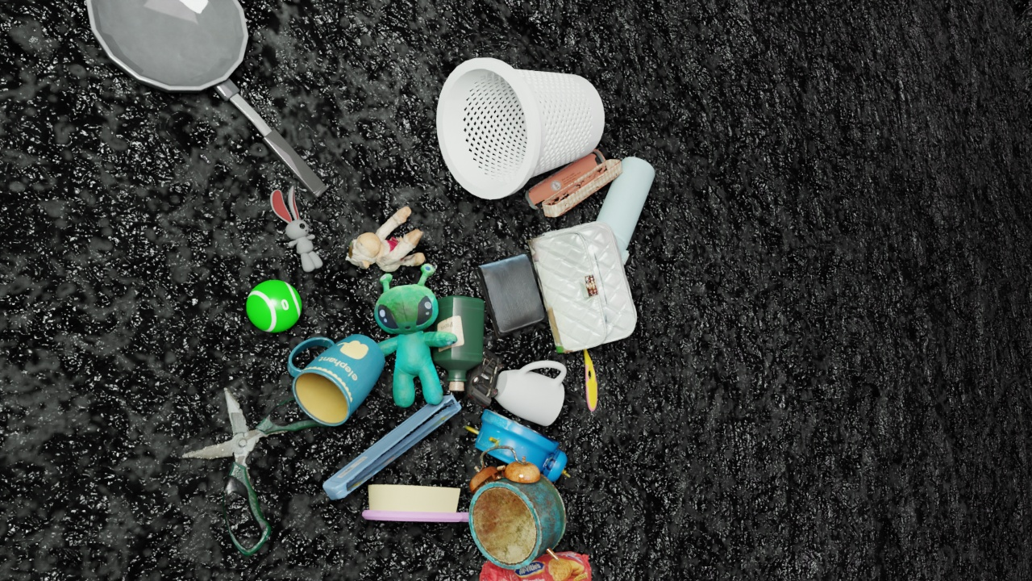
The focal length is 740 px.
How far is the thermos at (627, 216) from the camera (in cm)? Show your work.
Opposite edges: (652, 166), (622, 261)
Real size across the view ~ 16.9 cm
Size in pixels = sqrt((652 - 622)**2 + (261 - 166)**2) = 100 px
Depth = focal length * real size / size in pixels = 740 * 16.9 / 100 = 125.1 cm
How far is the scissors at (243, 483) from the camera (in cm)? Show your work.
Opposite edges: (307, 419), (245, 555)
Real size across the view ~ 18.5 cm
Size in pixels = sqrt((307 - 245)**2 + (555 - 419)**2) = 149 px
Depth = focal length * real size / size in pixels = 740 * 18.5 / 149 = 91.9 cm
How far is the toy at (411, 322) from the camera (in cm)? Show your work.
Opposite edges: (391, 274), (425, 400)
Real size across the view ~ 17.9 cm
Size in pixels = sqrt((425 - 391)**2 + (400 - 274)**2) = 131 px
Depth = focal length * real size / size in pixels = 740 * 17.9 / 131 = 101.1 cm
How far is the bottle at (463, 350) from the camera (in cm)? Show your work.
Opposite edges: (463, 296), (454, 391)
Real size across the view ~ 13.6 cm
Size in pixels = sqrt((463 - 454)**2 + (391 - 296)**2) = 95 px
Depth = focal length * real size / size in pixels = 740 * 13.6 / 95 = 105.9 cm
